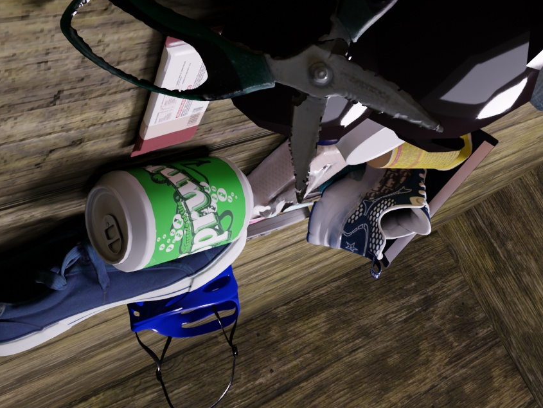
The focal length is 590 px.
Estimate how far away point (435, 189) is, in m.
0.911
